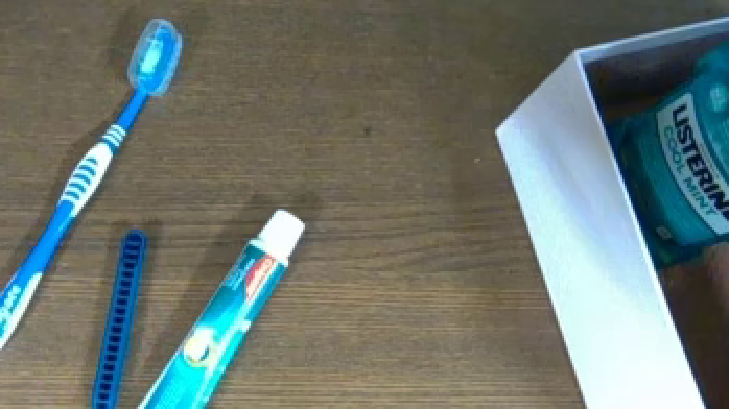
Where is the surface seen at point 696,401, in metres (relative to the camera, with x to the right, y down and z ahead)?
(0.121, 0.073, 0.257)

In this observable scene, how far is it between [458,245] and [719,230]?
0.119m

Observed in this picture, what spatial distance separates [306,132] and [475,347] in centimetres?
14.0

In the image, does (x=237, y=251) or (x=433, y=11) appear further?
(x=433, y=11)

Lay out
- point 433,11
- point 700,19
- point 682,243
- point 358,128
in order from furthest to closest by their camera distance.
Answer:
point 700,19 > point 433,11 > point 358,128 > point 682,243

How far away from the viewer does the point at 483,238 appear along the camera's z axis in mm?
359

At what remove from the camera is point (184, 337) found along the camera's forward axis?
1.052 feet

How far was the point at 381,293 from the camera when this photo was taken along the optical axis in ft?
1.123

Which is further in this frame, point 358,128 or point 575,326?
point 358,128

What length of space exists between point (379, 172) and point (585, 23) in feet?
0.503

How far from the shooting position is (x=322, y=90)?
0.366m

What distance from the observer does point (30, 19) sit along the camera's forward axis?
350 millimetres

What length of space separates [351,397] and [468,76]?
0.604 ft

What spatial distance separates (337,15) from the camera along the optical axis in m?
0.379

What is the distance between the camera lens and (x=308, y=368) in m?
0.327

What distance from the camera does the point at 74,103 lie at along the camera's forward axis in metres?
0.342

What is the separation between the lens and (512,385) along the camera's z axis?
34.1cm

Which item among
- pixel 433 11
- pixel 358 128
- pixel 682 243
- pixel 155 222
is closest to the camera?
pixel 682 243

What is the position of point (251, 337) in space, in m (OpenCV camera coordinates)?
(-0.056, 0.065, 0.326)

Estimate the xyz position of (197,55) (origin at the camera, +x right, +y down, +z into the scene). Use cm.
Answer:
(-9.0, -8.0, 36.0)

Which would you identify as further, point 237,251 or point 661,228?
point 237,251

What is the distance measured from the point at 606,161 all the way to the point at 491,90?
0.115 metres

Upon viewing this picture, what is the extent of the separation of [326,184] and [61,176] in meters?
0.135
